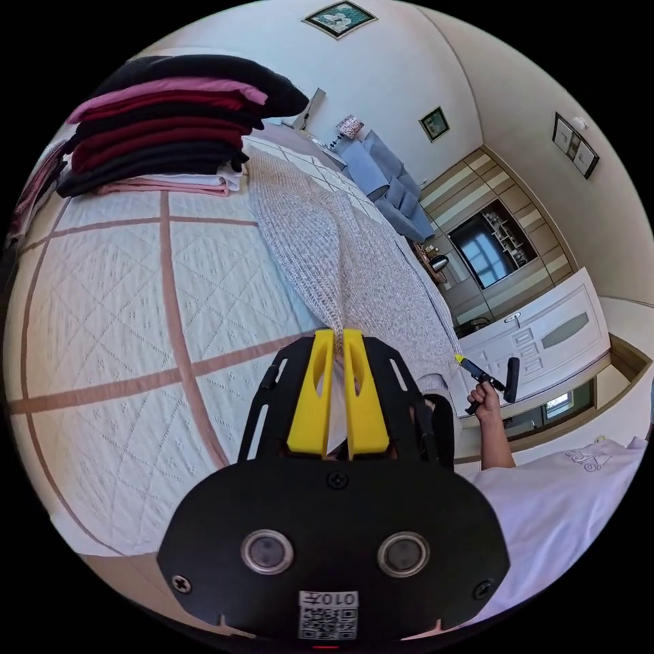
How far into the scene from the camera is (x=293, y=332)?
0.745 ft

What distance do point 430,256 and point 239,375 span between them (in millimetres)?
2803

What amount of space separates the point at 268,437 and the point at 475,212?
4.482 metres

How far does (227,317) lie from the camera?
181 mm

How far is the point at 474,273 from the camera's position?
2.938m

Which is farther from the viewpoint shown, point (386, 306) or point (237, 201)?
point (386, 306)

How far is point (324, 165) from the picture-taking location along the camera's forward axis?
814 mm

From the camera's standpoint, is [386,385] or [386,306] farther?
[386,306]

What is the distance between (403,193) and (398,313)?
3251 millimetres

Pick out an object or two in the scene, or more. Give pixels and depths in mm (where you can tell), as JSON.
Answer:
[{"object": "sweater", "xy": [340, 253]}, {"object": "white door", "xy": [545, 334]}, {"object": "blue sofa", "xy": [384, 183], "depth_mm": 1530}, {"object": "bed", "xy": [122, 299]}]

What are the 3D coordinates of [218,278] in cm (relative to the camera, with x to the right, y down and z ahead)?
(-12.5, -6.2, 19.0)

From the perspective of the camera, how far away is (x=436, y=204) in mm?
3036

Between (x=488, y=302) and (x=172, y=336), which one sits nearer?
(x=172, y=336)

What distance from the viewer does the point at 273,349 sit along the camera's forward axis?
0.203 meters

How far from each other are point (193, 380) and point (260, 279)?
144 millimetres

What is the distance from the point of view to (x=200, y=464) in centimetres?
11.0

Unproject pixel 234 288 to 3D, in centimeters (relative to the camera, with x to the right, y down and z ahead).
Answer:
(-10.7, -5.2, 19.9)

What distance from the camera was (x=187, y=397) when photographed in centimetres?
12.8
